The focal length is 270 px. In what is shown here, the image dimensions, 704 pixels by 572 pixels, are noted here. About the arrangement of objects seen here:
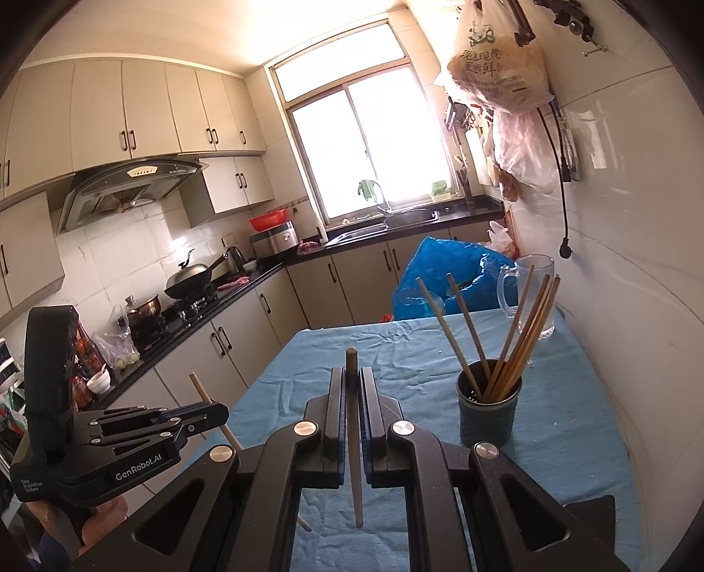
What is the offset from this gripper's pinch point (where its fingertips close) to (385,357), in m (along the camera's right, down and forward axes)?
(0.079, 0.075, 0.426)

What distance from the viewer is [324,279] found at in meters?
1.778

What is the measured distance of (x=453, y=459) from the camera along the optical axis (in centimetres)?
6.7

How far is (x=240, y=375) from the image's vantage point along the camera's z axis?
1.307m

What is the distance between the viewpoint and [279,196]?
2179 mm

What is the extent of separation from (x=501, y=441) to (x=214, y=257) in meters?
2.104

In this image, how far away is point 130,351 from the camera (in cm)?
83.5

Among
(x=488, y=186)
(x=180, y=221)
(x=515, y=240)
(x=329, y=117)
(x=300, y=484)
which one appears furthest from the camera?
(x=329, y=117)

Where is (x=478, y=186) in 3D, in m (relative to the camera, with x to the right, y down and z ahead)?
(0.924, -0.825, 1.598)

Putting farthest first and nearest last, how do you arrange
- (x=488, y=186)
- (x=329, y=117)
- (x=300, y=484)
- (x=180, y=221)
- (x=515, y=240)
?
(x=329, y=117) > (x=180, y=221) > (x=488, y=186) > (x=515, y=240) > (x=300, y=484)

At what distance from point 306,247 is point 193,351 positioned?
3.891ft

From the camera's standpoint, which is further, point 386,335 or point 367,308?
point 367,308

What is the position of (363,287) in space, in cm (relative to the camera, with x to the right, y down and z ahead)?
(10.6, -10.5, 171.6)

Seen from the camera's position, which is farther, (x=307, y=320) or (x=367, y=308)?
(x=307, y=320)

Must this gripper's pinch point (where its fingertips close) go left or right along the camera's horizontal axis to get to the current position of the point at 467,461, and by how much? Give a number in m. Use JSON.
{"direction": "right", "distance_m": 0.035}

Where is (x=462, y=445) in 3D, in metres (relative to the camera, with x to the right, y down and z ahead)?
(0.157, 0.191, 0.307)

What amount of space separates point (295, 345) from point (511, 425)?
0.575 m

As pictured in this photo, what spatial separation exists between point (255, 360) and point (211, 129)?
1.601 m

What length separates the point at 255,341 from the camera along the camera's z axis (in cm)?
146.3

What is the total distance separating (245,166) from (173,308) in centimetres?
123.5

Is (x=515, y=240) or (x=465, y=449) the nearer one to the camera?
(x=465, y=449)

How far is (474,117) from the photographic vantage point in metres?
1.098

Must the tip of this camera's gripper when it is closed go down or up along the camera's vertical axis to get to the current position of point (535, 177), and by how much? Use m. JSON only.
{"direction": "up", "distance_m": 0.356}

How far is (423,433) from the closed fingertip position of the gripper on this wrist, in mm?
59

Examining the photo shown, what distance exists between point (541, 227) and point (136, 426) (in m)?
1.070

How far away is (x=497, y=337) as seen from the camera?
19.05 inches

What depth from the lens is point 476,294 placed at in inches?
25.17
